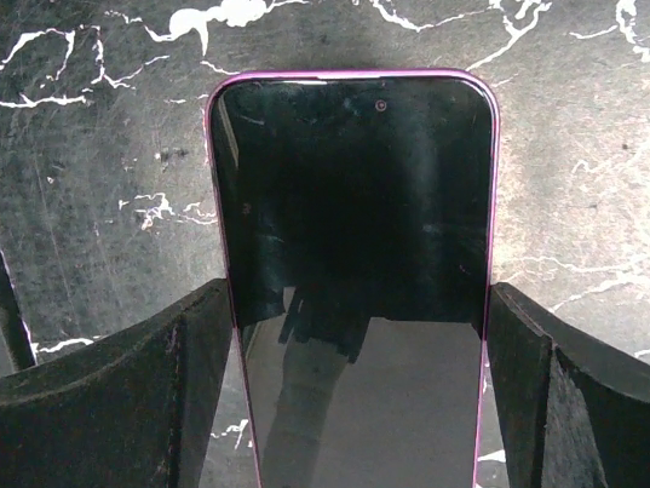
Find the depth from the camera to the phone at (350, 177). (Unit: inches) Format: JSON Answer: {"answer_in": 5.1}
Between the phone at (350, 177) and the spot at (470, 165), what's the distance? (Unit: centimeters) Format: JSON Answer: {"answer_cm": 2.9}
